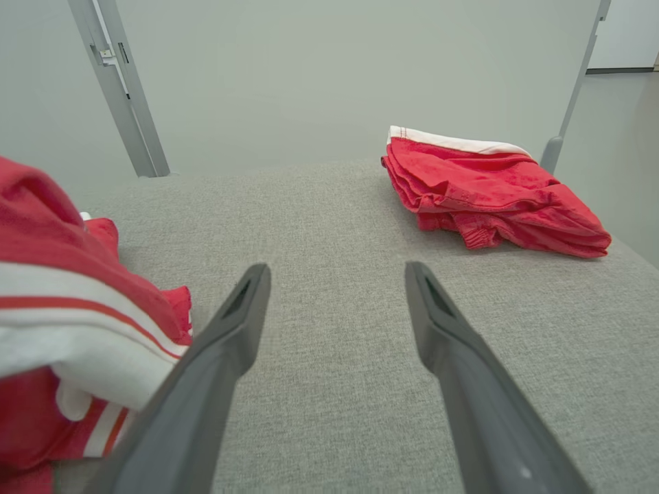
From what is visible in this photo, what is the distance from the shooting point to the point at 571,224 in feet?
0.83

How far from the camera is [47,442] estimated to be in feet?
0.49

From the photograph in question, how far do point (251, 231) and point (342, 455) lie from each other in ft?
0.66

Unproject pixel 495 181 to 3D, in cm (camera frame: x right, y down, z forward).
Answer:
(14.0, -5.5, 28.9)

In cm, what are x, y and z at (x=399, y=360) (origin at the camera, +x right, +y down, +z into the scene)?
(4.1, 6.8, 20.2)

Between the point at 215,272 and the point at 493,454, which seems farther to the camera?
the point at 215,272

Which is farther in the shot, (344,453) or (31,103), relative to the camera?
(31,103)

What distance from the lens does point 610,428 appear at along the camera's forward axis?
0.561 feet

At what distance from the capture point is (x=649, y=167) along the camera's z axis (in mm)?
1689

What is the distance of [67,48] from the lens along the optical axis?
0.60 m

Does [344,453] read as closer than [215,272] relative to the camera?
Yes

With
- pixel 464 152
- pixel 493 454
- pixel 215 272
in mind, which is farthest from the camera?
pixel 464 152

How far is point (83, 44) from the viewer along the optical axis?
23.70 inches

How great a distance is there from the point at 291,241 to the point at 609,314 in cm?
23.8

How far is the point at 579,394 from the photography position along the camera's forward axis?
186 millimetres

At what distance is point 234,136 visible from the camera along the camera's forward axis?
742 mm

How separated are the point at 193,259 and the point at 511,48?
0.80m

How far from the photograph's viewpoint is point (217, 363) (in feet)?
0.25

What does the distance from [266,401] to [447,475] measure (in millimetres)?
96

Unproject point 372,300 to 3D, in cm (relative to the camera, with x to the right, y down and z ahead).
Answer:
(3.0, 3.8, 23.9)

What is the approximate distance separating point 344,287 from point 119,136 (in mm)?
695

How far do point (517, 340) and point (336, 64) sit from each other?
64.8 centimetres

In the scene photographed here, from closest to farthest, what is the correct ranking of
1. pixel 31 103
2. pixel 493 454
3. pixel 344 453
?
pixel 493 454 < pixel 344 453 < pixel 31 103
